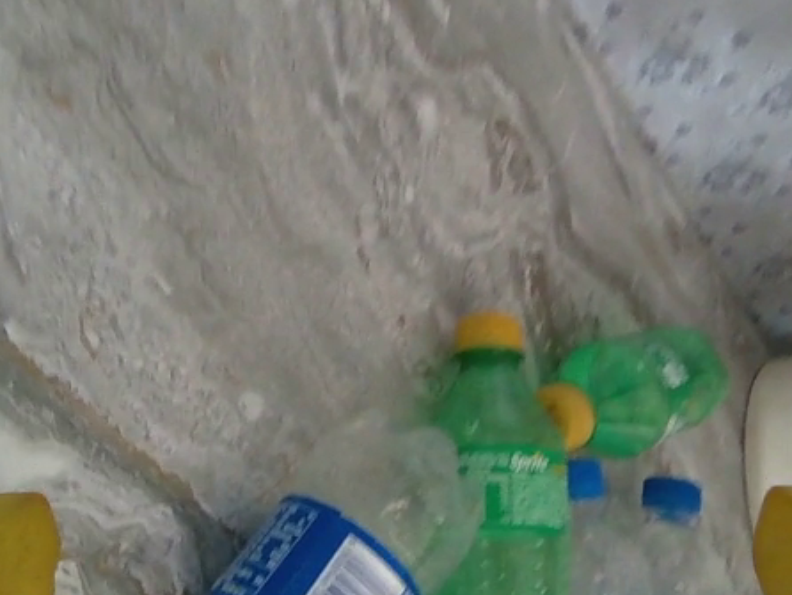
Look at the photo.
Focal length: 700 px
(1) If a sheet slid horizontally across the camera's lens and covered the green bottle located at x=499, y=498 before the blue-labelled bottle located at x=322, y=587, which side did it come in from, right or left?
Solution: right
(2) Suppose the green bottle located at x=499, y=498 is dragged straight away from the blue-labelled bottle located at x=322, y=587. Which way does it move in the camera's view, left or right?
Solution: right
